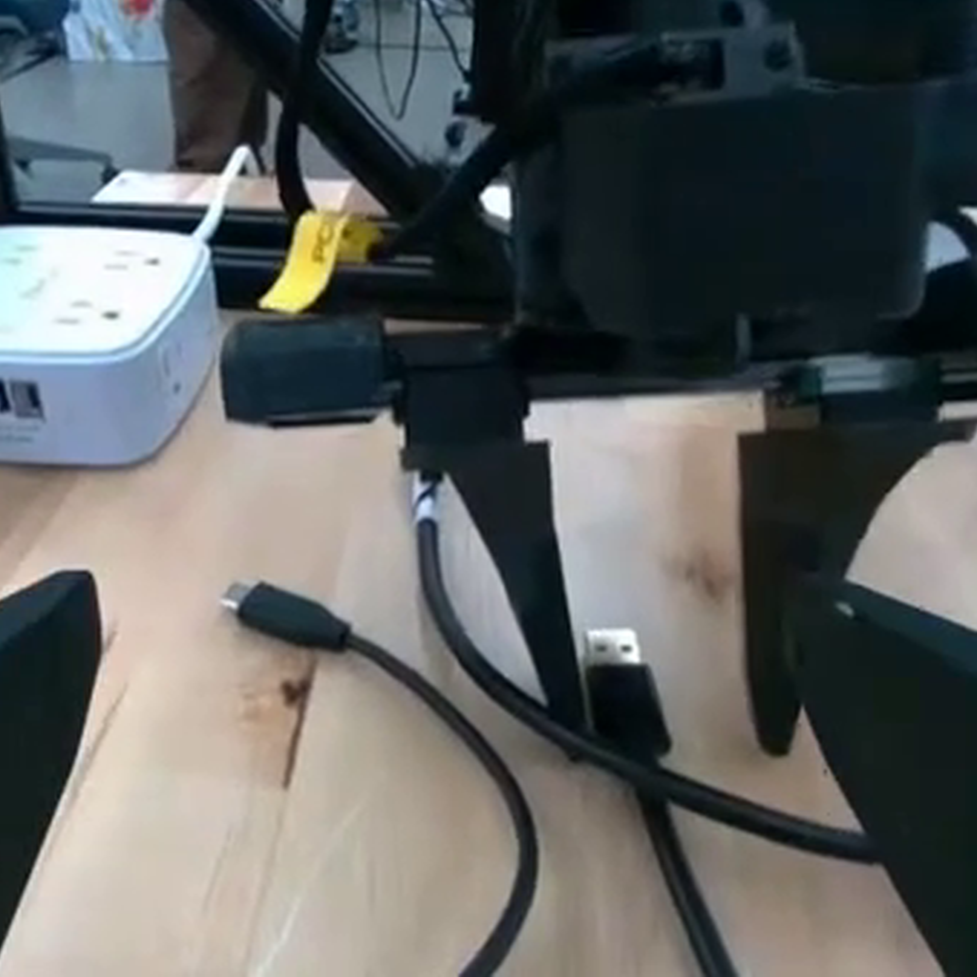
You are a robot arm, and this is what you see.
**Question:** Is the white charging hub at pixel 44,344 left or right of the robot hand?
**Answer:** Going by the photo, left.

